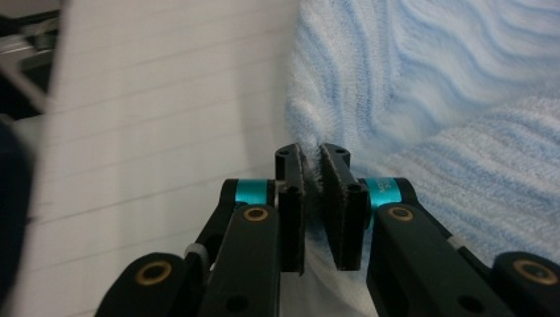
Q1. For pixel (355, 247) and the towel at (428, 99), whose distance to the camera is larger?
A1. That would be the towel at (428, 99).

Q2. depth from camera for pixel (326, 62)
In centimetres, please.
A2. Approximately 13cm.

